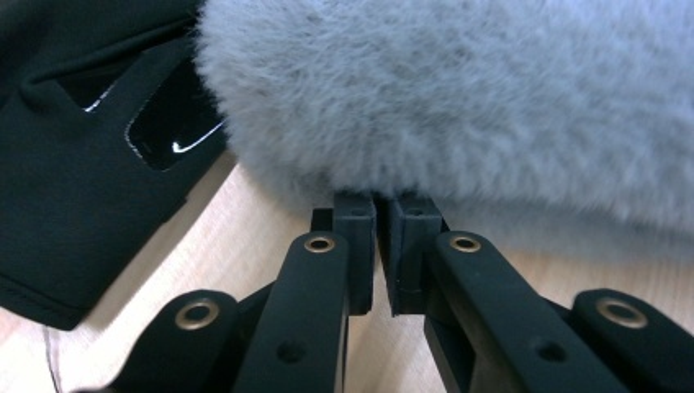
How far back from the lens is point <547, 223>? A rough figure will do. Tell me briefly.

That's 10 centimetres.

i need the depth for point <442, 221>
A rough figure will do. Tell me briefly.

Maybe 9 centimetres.

Can you tell how far point <300, 194> is from the camera? A rough figure will do. Tell me briefly.

Approximately 10 centimetres.

Which is the more faraway one, point <414, 243> or point <406, 316>? Tell me briefly.

Point <406, 316> lies farther out.

Let me check the distance from point <442, 221> to point <300, 194>. A rough figure will do. Tell me briefly.

The distance is about 4 centimetres.

Of point <370, 103> and point <126, 108>, is the latter farther from the camera? Yes or no?

Yes

How far from point <126, 108> is point <370, 103>? A rough figure will do. Tell me briefly.

8 centimetres or so.

